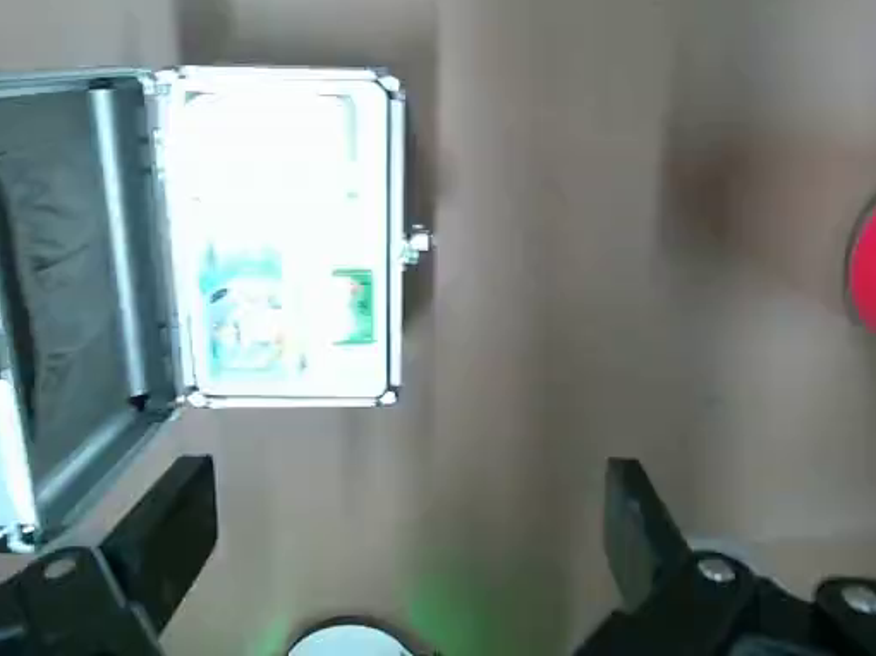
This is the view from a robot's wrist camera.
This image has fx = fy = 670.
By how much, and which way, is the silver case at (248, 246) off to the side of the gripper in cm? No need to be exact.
left: 15 cm
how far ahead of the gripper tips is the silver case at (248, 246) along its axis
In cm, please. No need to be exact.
35 cm
